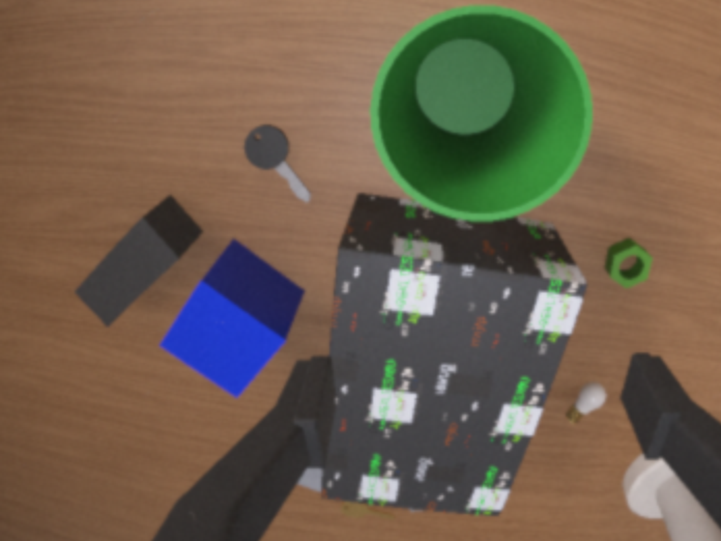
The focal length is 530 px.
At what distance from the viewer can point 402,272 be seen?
0.237 metres

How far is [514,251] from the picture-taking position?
25.3 centimetres

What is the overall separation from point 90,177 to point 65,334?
13.9cm

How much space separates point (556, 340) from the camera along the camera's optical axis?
0.244m

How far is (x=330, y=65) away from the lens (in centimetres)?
27.4

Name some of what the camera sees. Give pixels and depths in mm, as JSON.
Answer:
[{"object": "nut", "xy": [630, 272], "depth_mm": 301}, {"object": "key", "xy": [274, 156], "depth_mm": 297}, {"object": "bulb", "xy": [587, 401], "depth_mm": 335}, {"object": "block", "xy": [235, 320], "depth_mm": 285}, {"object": "box", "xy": [442, 353], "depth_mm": 254}, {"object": "cup", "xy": [481, 112], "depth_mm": 273}]

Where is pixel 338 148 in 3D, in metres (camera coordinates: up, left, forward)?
(0.069, 0.013, 0.295)

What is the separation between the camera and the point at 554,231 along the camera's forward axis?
28.7cm

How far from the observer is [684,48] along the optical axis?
0.242 m

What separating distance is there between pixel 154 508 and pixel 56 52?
417 mm

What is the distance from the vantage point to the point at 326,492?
31.0 centimetres

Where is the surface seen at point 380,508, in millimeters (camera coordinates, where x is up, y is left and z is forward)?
(-207, -14, 430)

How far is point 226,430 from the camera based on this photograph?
40.4cm

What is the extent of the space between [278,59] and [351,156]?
69mm
